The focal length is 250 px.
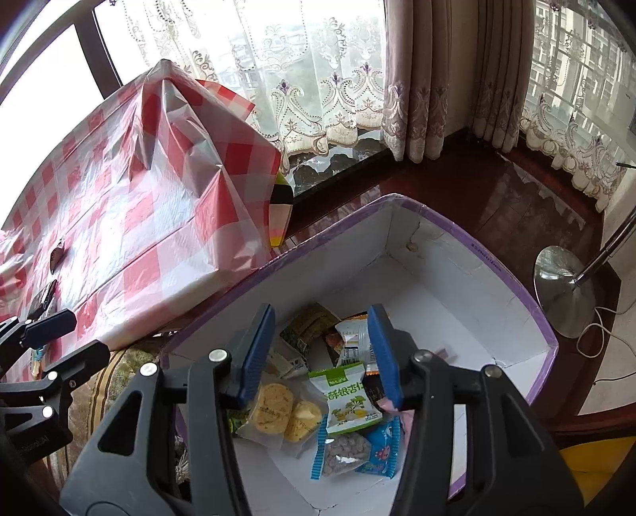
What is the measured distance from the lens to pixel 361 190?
3.650 ft

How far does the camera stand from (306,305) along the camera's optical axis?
0.301 m

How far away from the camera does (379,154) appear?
106.3 centimetres

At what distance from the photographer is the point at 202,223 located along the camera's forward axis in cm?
21.5

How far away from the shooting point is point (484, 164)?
1.191m

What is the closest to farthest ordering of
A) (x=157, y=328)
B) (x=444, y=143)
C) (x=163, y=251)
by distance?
(x=157, y=328)
(x=163, y=251)
(x=444, y=143)

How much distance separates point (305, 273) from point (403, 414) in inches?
7.38

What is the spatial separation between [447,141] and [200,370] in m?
1.485

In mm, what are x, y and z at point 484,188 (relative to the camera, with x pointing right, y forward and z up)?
(882, 1091, 315)

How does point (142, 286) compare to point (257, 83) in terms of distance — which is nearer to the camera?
point (142, 286)

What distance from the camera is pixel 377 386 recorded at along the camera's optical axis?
0.721ft

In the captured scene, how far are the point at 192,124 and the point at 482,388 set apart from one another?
32.7 cm

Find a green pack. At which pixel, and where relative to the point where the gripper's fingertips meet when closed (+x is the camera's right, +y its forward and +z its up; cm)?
(350, 397), offset (2.6, 7.6, -11.1)

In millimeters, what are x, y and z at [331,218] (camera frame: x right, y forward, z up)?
(38, 1044, 120)

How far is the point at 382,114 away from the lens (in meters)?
1.003

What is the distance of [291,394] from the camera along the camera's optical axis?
9.04 inches

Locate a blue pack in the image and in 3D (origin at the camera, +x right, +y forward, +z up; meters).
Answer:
[358,449], at (0.036, 0.179, -0.201)

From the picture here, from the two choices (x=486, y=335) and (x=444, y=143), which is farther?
(x=444, y=143)

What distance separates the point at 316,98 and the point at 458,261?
0.866 m
